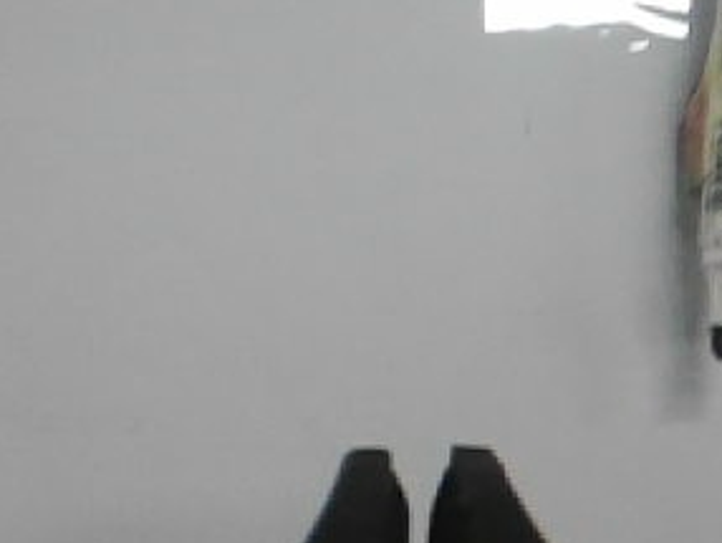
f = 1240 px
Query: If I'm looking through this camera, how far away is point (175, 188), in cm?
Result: approx. 32.8 cm
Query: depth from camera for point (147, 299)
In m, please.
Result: approx. 0.321 m
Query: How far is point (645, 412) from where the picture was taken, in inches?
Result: approx. 12.2 in
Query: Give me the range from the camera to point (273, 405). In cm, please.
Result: approx. 31.3 cm
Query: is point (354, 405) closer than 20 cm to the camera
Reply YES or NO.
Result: NO
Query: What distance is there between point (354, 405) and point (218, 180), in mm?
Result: approx. 69 mm
